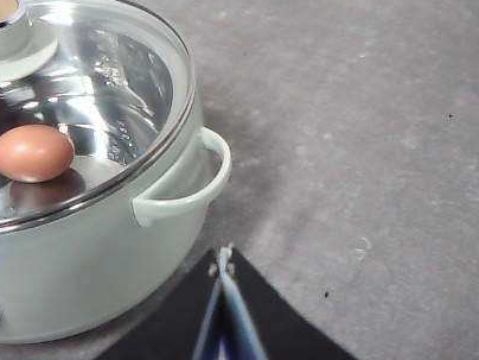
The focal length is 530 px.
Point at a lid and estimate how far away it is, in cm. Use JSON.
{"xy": [90, 65], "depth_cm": 42.8}
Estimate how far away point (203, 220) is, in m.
0.40
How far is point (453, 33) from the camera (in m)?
0.61
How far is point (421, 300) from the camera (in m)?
0.38
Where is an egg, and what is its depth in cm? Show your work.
Pixel: (30, 153)
Edge pixels: (32, 125), (32, 182)
Size in the image = 182 - 125 = 57 px
Actual size: about 4.2 cm
Depth = focal length * actual size / size in the image = 530 * 4.2 / 57 = 39.1 cm
